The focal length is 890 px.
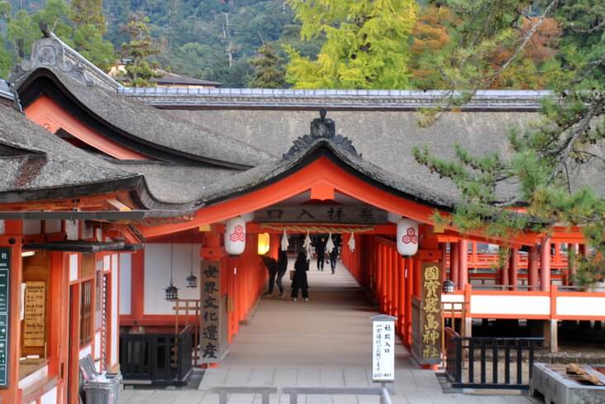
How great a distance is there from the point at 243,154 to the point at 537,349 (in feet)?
27.6

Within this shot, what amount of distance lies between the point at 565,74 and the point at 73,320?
6.72 meters

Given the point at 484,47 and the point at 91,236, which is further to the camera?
the point at 91,236

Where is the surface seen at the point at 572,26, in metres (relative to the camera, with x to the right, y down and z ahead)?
(3.37, -2.19, 11.10)

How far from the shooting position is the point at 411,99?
956 inches

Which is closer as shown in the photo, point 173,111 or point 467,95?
point 467,95

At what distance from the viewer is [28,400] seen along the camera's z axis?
9.40m

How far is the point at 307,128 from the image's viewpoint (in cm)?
2367

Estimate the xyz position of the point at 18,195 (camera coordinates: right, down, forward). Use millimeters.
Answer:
(-2591, -61, 8137)

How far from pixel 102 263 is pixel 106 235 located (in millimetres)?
697

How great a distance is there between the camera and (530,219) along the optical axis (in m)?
9.53

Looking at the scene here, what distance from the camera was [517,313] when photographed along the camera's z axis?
2046cm

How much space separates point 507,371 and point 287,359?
421 cm

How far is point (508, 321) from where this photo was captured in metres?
24.2

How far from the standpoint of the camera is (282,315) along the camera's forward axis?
23.7m

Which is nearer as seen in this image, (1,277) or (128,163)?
(1,277)

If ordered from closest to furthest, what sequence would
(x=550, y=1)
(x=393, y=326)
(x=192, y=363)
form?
(x=550, y=1)
(x=393, y=326)
(x=192, y=363)

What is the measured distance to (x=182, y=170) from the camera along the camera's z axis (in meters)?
18.2

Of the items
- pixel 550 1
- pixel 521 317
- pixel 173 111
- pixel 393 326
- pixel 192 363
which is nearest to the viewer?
pixel 550 1

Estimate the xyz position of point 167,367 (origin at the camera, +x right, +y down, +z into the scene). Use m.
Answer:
(-2.18, 2.66, 14.39)

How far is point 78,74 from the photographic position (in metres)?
19.5

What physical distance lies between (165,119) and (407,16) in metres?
18.7

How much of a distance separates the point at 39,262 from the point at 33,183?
150 inches
